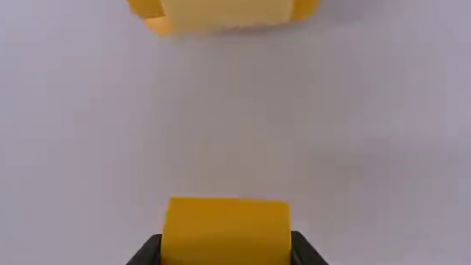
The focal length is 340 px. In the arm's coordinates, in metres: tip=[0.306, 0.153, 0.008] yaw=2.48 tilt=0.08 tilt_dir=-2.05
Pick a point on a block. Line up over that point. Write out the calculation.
Block: at (226, 253)
Where the gripper would land: (229, 251)
Error right in the picture ~ 0.000 m
Error up in the picture ~ 0.010 m
Picture right, in the arm's axes = (cos(yaw), sin(yaw)) = (cos(2.48), sin(2.48)) = (-0.789, 0.614)
Picture up, in the arm's axes = (-sin(yaw), cos(yaw)) = (-0.614, -0.789)
Move = error right * picture right + error up * picture up = 0.000 * (-0.789, 0.614) + 0.010 * (-0.614, -0.789) = (-0.006, -0.008) m
Target = tip + move = (0.306, 0.153) + (-0.006, -0.008) = (0.300, 0.145) m
Distance to move = sqrt((-0.006)**2 + (-0.008)**2) = 0.010 m
Lined up before the move (within 0.02 m)? 0.010 < 0.02, so yes
